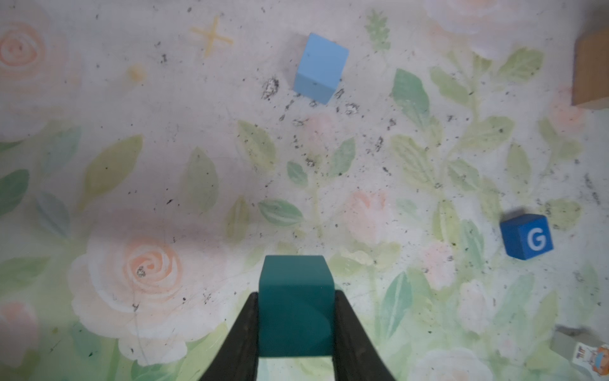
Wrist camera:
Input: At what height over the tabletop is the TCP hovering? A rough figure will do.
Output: I'd estimate 8 cm.
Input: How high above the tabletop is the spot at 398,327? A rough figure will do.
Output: Its height is 0 cm.
